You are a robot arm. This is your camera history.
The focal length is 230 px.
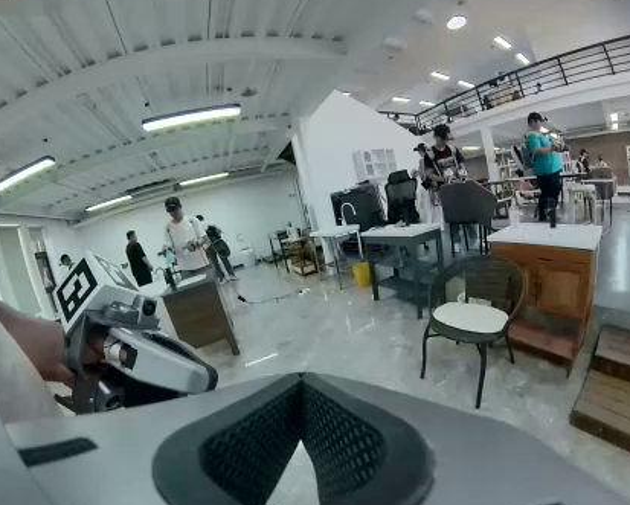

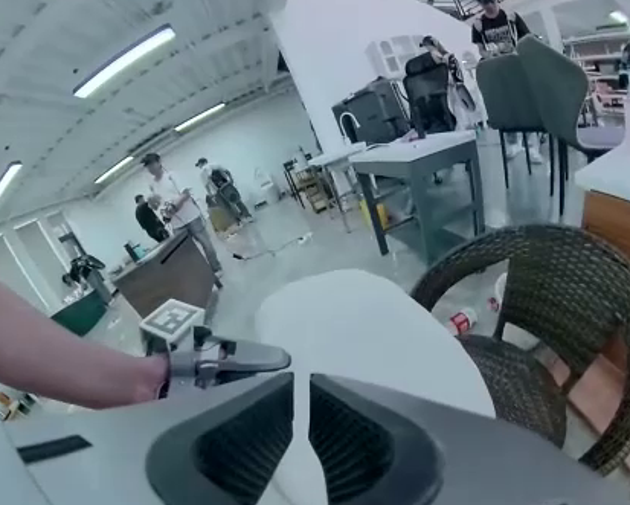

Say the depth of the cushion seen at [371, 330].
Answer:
0.30 meters.
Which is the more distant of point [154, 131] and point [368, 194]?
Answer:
Point [154, 131].
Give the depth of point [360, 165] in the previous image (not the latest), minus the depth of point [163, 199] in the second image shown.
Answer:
2.56 meters.
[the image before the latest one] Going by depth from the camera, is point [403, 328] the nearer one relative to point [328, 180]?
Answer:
Yes.
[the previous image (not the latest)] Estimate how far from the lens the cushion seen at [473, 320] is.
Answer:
1.07 meters.
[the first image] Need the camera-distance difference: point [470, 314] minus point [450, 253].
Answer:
-1.46 meters.
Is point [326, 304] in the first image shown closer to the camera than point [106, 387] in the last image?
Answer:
No.
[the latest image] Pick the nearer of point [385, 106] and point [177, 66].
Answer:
Point [385, 106].
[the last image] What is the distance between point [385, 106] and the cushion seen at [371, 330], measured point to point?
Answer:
2.64 meters.
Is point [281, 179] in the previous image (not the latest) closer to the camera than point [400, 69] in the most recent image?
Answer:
No.
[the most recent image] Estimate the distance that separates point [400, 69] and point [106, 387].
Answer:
4.64 meters.
